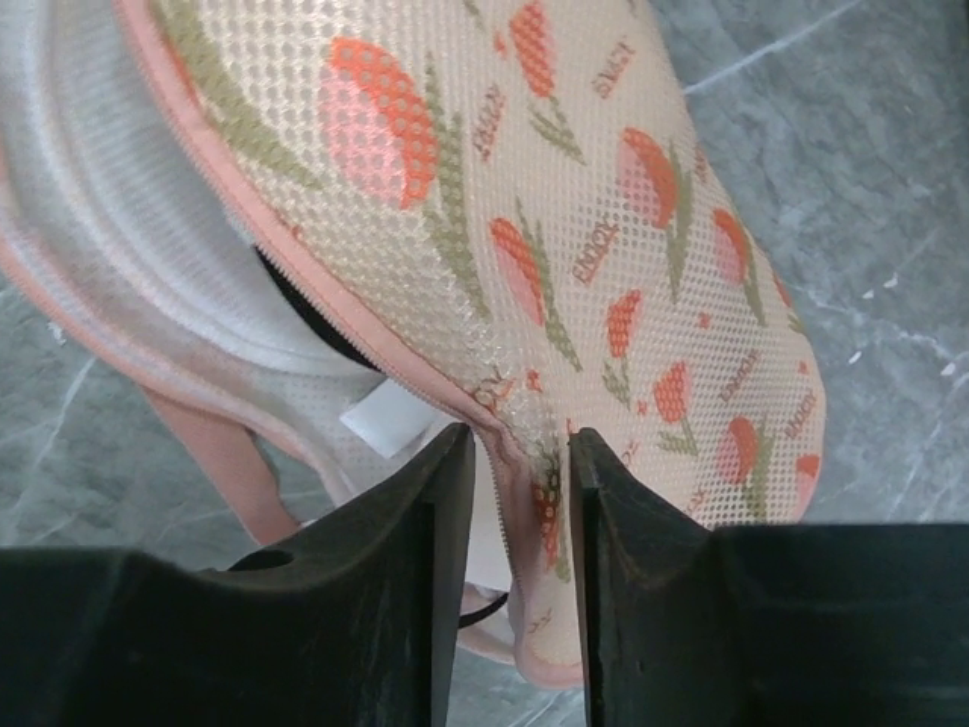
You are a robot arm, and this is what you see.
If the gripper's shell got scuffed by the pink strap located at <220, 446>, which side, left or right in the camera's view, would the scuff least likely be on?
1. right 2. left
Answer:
1.
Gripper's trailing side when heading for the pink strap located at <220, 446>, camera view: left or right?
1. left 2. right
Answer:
2.
